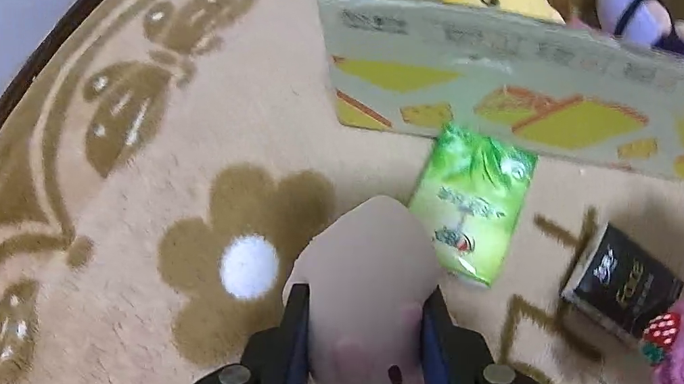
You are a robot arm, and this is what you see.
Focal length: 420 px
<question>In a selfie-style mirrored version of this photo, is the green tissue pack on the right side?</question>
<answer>no</answer>
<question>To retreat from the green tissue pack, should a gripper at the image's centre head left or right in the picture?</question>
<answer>left</answer>
